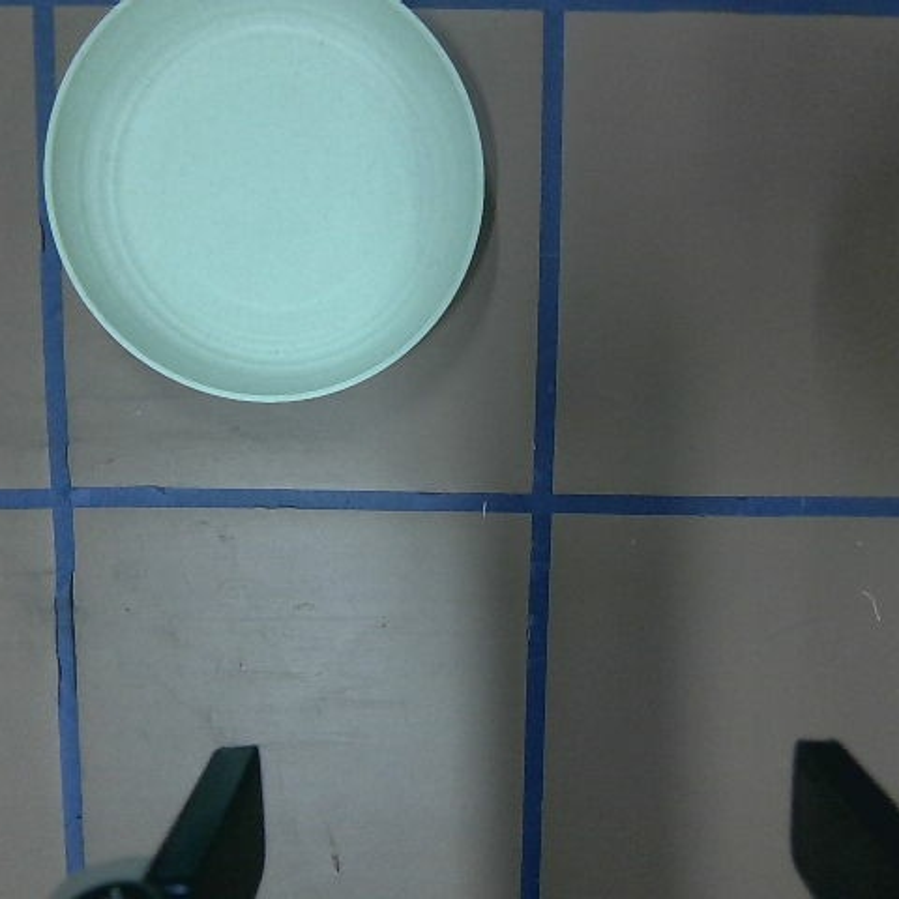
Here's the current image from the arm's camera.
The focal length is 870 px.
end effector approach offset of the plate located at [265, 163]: 10.8 inches
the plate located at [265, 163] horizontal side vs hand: left
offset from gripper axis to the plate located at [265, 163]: left by 4.1 inches; up by 6.6 inches
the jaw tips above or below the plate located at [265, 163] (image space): below
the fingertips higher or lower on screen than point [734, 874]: higher
